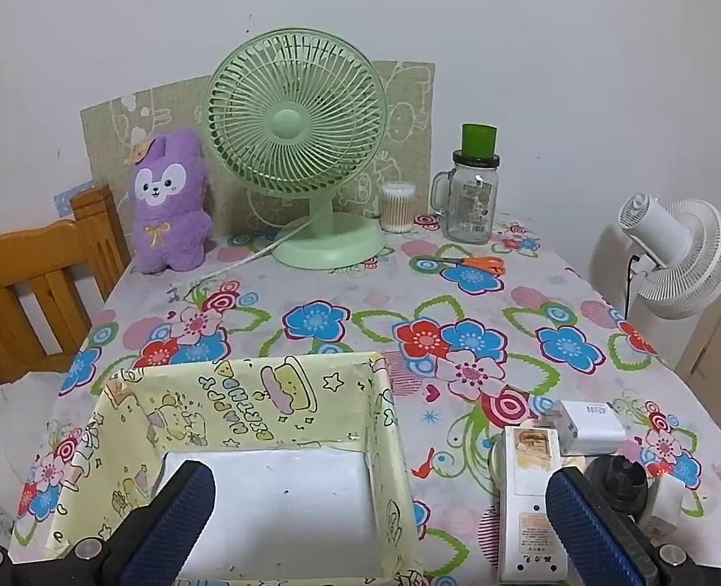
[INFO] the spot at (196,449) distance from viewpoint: 28.1cm.
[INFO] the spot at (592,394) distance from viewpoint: 33.7cm.
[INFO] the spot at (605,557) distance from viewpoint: 6.0cm.
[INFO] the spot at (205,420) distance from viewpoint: 26.8cm.
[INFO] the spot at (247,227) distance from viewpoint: 68.4cm.
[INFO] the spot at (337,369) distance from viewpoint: 25.8cm.
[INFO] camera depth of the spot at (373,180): 68.6cm.
